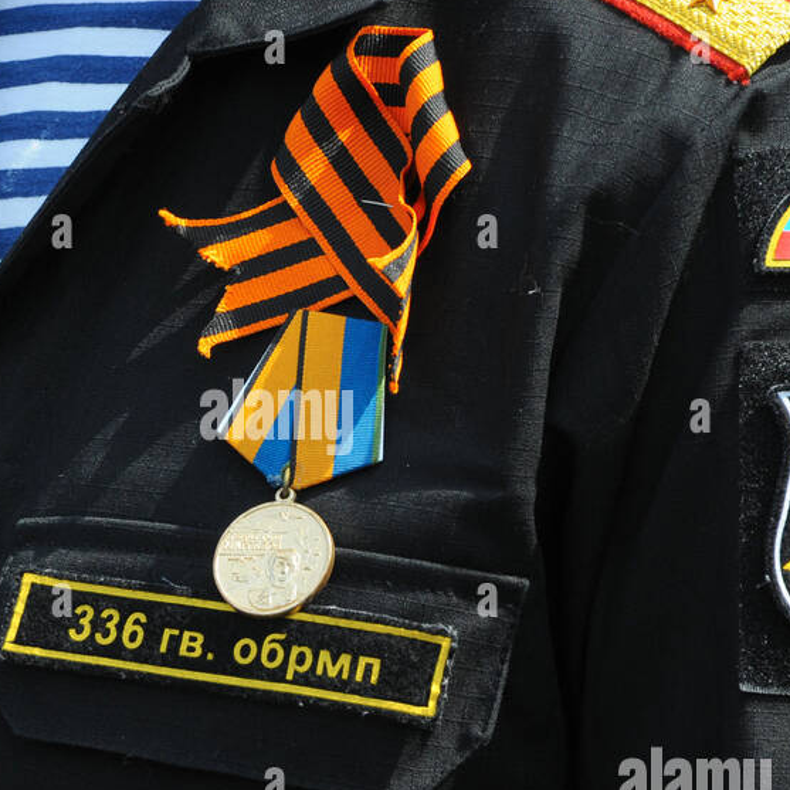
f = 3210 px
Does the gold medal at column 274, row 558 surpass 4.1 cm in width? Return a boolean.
False
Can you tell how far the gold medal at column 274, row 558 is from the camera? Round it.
78 cm
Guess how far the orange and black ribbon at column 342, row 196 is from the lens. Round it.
80 cm
